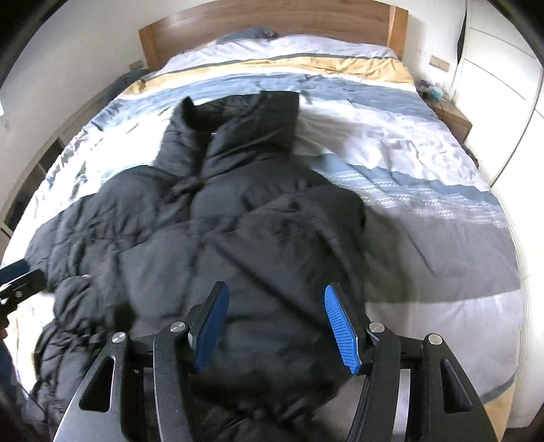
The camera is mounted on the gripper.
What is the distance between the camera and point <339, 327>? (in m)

0.088 m

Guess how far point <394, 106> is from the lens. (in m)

0.531 m

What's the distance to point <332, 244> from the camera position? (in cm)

18.9 cm

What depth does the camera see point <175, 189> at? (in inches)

11.8 in

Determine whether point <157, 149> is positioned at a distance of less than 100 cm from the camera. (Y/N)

Y

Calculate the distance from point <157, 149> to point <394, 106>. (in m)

0.744 m

